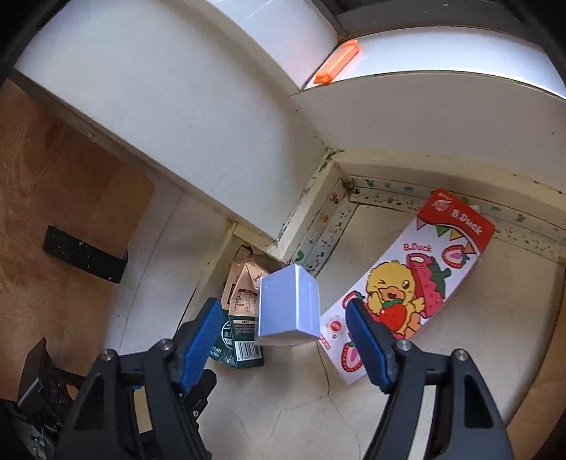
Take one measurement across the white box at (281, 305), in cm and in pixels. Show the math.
True size ≈ 3.2 cm
Edges: (258, 305), (319, 305)
Size in pixels = 319 - 258 = 61 px
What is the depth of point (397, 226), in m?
0.166
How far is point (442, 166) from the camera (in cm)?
11.8
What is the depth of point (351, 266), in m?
0.180
